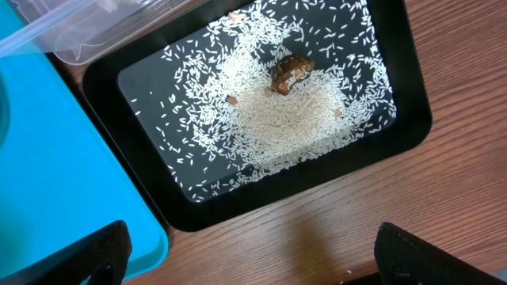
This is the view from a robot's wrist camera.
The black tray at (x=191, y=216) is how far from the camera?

Around 11.3 in.

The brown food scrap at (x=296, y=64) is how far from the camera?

Around 9.1 in.

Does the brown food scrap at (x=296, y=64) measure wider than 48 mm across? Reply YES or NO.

NO.

